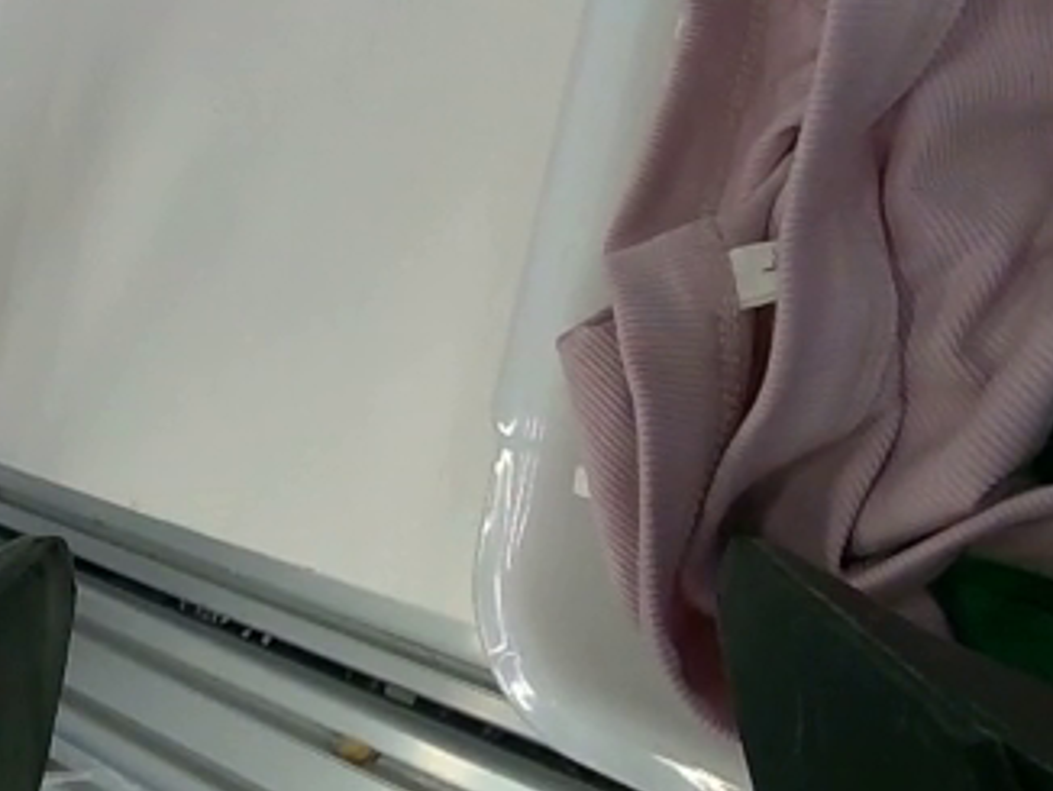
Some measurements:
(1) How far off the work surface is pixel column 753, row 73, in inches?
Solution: 3.1 inches
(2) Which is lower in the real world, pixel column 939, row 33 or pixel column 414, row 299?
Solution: Pixel column 414, row 299
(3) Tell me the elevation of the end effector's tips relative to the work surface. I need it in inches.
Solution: 8.4 inches
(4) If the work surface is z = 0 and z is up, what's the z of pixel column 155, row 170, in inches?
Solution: 0.0 inches
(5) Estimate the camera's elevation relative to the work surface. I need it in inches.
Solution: 13.0 inches
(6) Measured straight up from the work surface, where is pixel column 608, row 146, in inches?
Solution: 4.1 inches
